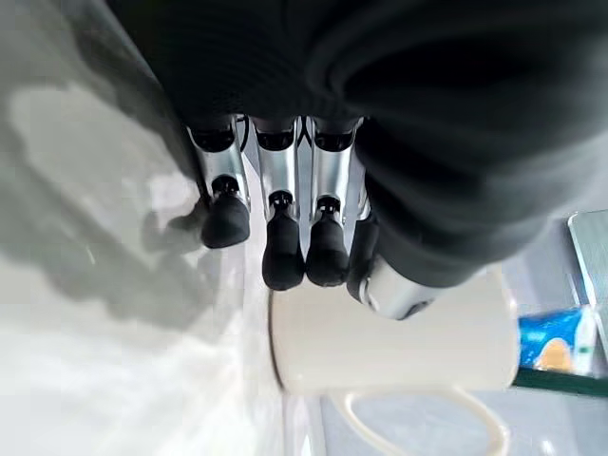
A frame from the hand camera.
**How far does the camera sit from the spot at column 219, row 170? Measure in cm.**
11.1 cm

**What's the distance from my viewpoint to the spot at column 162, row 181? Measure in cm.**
9.1 cm

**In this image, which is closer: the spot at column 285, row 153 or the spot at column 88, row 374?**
the spot at column 88, row 374

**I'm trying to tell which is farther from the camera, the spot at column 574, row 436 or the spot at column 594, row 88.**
the spot at column 574, row 436

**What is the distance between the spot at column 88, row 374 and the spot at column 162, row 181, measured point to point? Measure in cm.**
5.5 cm

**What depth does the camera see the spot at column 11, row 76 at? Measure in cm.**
4.9 cm

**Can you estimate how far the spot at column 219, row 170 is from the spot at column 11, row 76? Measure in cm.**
6.4 cm

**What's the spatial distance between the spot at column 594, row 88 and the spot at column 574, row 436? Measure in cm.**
44.5 cm

